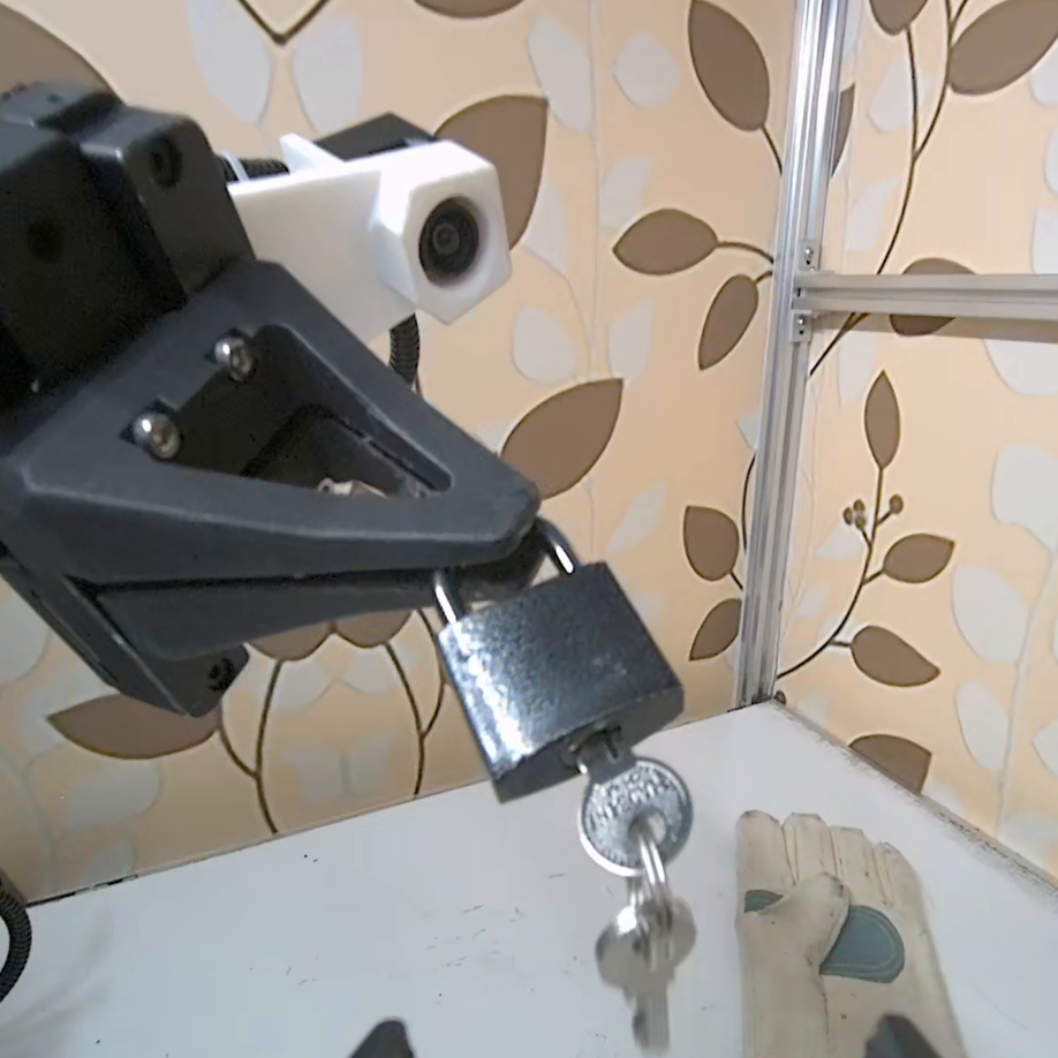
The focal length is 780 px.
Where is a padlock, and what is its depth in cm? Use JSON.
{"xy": [560, 673], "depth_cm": 11.7}
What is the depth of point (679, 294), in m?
0.757
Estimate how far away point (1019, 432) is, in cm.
63.2
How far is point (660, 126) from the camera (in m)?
0.696
